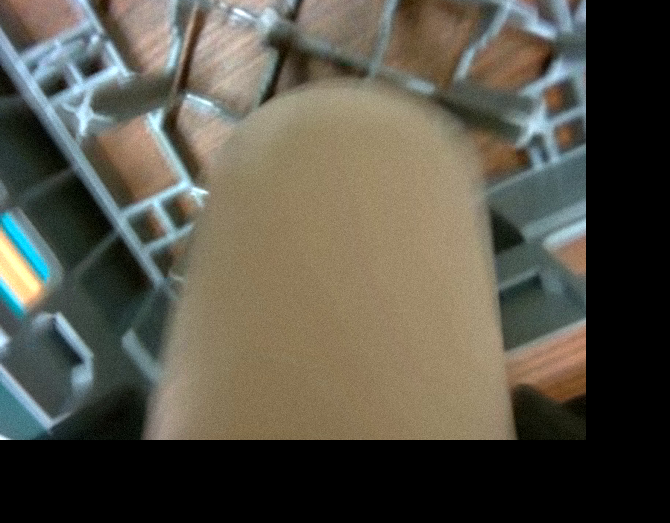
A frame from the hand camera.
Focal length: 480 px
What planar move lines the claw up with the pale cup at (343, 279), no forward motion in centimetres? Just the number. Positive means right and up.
0.3, 3.2
